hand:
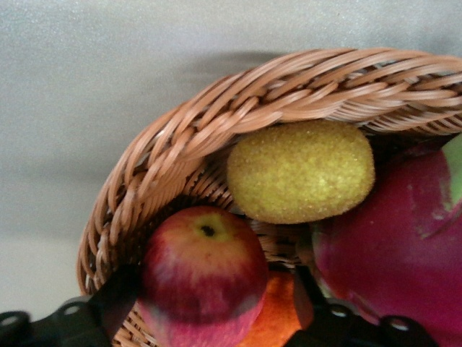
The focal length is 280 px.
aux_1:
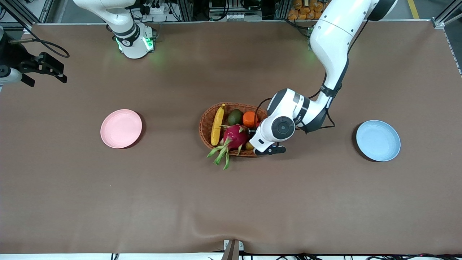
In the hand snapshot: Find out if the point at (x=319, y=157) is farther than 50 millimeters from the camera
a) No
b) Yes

b

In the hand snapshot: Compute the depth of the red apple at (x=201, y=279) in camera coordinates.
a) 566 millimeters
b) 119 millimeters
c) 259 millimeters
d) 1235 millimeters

b

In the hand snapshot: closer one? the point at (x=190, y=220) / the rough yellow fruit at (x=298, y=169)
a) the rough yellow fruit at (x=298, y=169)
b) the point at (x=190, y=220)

a

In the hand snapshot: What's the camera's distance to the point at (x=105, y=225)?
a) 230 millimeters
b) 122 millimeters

b

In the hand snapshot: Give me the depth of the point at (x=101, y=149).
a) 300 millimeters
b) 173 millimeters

b

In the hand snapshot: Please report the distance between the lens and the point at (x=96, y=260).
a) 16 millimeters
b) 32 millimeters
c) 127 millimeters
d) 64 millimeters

c

